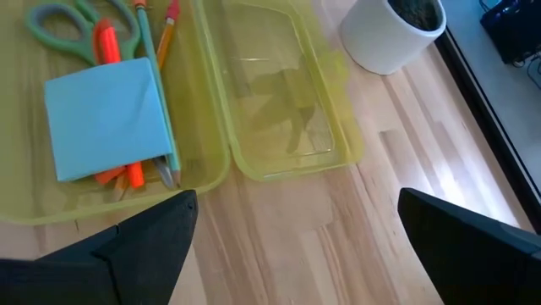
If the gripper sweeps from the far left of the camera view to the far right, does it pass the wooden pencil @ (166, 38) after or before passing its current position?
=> before
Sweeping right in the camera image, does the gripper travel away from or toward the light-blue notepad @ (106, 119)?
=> away from
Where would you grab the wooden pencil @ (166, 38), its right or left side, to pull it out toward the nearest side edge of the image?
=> left
